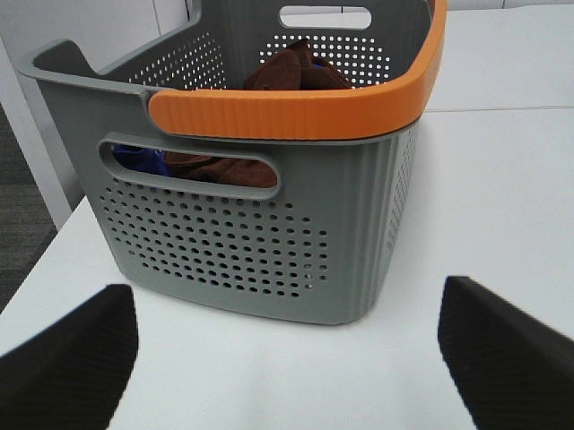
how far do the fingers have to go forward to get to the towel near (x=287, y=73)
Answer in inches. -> 17.1 inches.
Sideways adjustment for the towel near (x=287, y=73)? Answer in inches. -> 0.3 inches to the right.
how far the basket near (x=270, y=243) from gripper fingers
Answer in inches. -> 6.7 inches.
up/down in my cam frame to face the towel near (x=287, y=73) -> Up.
